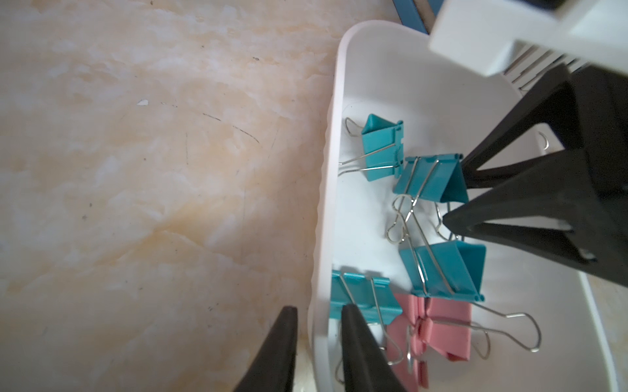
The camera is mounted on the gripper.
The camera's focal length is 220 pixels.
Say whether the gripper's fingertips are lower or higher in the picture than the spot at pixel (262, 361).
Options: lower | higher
higher
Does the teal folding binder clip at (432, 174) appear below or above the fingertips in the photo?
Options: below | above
above
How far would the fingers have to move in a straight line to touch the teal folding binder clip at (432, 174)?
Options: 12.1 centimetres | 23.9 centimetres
12.1 centimetres
